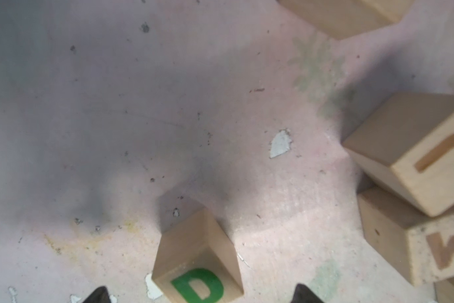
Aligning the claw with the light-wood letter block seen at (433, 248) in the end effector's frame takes 3.4 inches right and 1.0 inches up.
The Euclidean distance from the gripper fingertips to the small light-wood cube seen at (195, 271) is 0.4 inches.
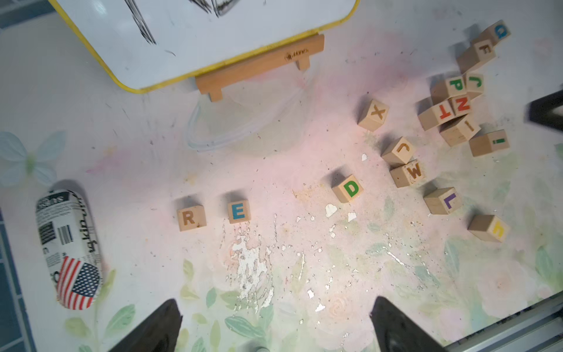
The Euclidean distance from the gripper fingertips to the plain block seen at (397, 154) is 11.4 inches.
